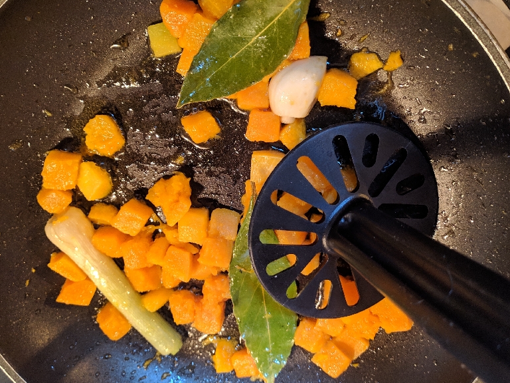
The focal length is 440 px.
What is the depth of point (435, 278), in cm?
11.1
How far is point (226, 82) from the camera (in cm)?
17.8
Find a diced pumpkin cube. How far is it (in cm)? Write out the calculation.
Pixel: (172, 196)
Edges: (169, 225), (174, 172)
Apparent size = √((174 - 169)² + (225 - 172)²) = 53 px
Actual size ≈ 2.5 cm
Distance from the camera = focal length × actual size / apparent size = 440 × 2.5 / 53 = 20.8 cm
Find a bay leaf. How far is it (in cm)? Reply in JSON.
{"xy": [258, 310], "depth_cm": 20.1}
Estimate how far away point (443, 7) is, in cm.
18.7
